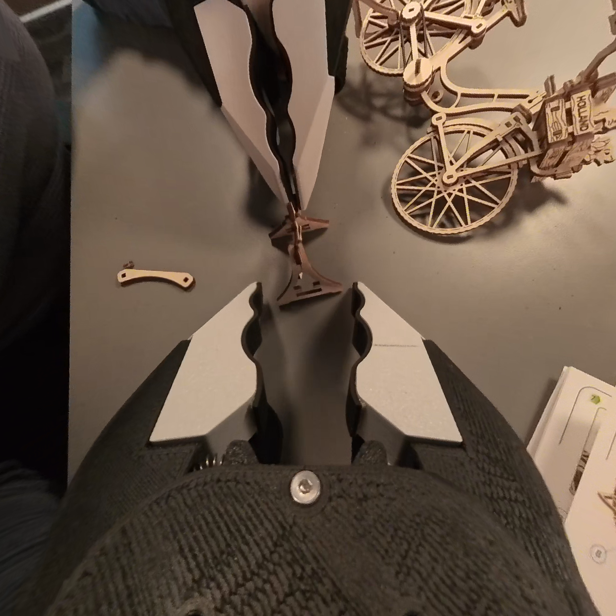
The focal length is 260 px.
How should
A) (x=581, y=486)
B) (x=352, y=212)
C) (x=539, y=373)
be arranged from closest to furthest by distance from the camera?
(x=581, y=486), (x=539, y=373), (x=352, y=212)

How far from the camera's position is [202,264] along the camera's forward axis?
177 millimetres

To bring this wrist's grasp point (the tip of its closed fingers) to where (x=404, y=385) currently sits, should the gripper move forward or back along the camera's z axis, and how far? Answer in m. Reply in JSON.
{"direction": "back", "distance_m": 0.077}

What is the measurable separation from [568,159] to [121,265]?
10.97 inches

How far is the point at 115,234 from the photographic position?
19.4 cm

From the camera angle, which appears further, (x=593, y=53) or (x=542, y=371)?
(x=593, y=53)

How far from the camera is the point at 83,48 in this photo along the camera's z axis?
10.63 inches

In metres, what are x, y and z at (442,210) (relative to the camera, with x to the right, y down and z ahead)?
(0.080, -0.058, 0.154)

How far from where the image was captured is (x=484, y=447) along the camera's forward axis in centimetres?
6.0

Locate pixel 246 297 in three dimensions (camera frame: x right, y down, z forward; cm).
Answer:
(-2.8, -0.5, 11.8)

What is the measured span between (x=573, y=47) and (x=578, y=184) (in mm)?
116

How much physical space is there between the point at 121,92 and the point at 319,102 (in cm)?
23.0

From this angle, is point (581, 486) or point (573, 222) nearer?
point (581, 486)

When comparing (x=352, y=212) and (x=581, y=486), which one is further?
(x=352, y=212)

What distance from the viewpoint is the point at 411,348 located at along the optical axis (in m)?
0.09

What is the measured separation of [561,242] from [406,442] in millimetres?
162

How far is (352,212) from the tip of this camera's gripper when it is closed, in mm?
61

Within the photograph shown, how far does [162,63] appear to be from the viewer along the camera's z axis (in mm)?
245

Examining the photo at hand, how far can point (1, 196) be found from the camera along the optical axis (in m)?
0.17

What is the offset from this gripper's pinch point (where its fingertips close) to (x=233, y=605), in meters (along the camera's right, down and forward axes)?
(-0.010, 0.057, -0.116)

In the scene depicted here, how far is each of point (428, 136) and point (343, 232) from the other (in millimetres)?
78

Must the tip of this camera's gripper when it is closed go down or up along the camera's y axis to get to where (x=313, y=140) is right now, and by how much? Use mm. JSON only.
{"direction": "up", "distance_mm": 78}

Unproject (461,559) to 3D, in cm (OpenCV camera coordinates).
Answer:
(2.5, 4.0, 4.1)

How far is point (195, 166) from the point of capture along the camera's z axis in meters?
0.20

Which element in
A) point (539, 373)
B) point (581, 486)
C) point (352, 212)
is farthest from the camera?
point (352, 212)

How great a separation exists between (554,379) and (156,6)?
1.404ft

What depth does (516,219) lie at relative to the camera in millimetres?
154
